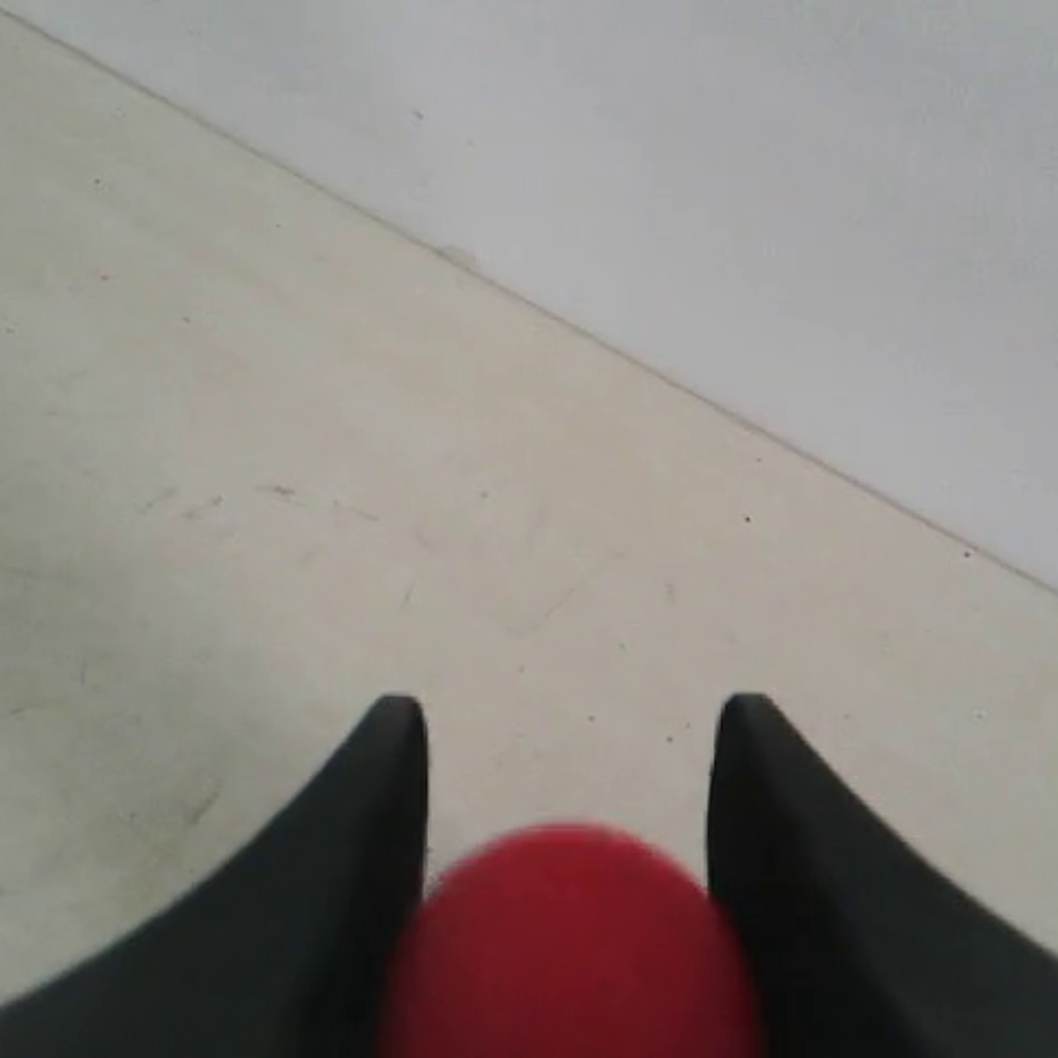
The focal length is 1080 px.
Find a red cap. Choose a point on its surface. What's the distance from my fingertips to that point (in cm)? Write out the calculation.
Where the fingertips would meet: at (576, 774), depth ≈ 12.0 cm
Red cap: at (567, 946), depth ≈ 9.1 cm
Forward = object depth − fingertip depth = 9.1 − 12.0 = -2.9 cm
Right of the fingertips ≈ -0.1 cm
Down from the fingertips ≈ 0.7 cm
Distance = √(forward² + right² + down²) = √((-2.9)² + (-0.1)² + 0.7²) = 3.0 cm
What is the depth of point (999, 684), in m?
0.347
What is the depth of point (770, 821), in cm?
9.3
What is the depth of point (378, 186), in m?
0.431
